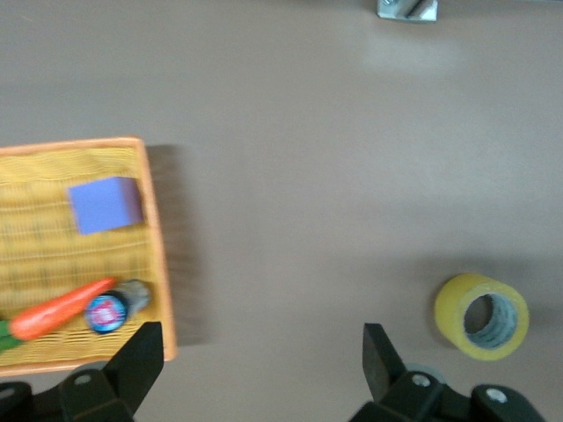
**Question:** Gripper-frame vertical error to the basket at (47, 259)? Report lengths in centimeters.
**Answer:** In the gripper's own frame, the vertical correction needed to align with the basket at (47, 259) is 2.8 cm down.

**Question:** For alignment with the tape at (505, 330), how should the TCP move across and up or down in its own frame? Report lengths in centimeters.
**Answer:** The alignment correction needed for the tape at (505, 330) in the tool frame is 31.1 cm to the right and 12.1 cm down.

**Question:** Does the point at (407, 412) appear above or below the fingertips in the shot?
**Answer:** In the shot, the point at (407, 412) is below the fingertips.

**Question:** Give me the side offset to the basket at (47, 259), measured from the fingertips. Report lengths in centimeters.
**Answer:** 32.1 cm to the left, approximately.

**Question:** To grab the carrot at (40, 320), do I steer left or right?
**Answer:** My answer: left.

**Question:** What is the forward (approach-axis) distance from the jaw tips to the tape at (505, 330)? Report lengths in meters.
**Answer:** Roughly 0.287 m.

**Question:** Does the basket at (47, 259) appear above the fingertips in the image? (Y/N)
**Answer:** Y.

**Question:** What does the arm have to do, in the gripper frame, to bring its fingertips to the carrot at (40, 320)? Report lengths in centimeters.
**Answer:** Go 31.1 cm to the left, 10.1 cm down and 27.1 cm forward.

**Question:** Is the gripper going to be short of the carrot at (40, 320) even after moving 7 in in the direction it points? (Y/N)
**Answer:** Y

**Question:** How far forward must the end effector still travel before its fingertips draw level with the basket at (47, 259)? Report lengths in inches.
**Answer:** 12.1 in along the approach axis.

